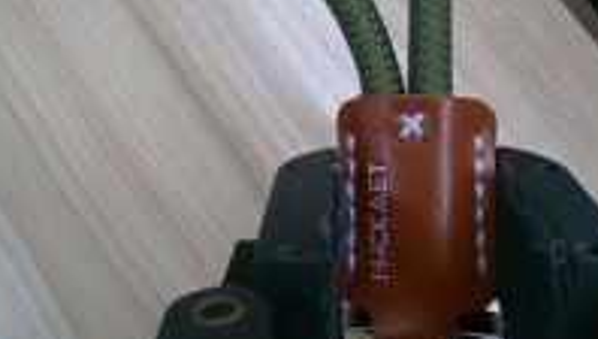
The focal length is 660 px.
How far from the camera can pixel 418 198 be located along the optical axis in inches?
3.61

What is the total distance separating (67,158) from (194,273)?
2.11 inches

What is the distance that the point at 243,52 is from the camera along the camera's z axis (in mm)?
215

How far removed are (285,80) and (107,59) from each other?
0.057 meters

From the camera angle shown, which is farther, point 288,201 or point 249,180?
point 249,180

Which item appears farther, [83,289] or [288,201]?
[83,289]

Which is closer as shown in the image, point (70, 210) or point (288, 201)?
point (288, 201)

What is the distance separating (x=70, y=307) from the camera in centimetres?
20.1

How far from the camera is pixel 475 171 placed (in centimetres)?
9.3

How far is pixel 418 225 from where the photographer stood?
3.61 inches

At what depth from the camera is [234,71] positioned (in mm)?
214

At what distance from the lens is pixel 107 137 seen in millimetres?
211

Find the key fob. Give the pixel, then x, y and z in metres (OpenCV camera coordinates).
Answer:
[415,219], at (0.017, 0.007, 0.092)

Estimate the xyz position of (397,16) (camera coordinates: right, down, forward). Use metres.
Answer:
(0.033, -0.051, 0.215)

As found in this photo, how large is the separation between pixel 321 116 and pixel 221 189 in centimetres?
3.9

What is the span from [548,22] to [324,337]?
6.79 inches

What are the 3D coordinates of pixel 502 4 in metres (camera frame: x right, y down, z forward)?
(0.069, -0.055, 0.215)

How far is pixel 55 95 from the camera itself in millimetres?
215
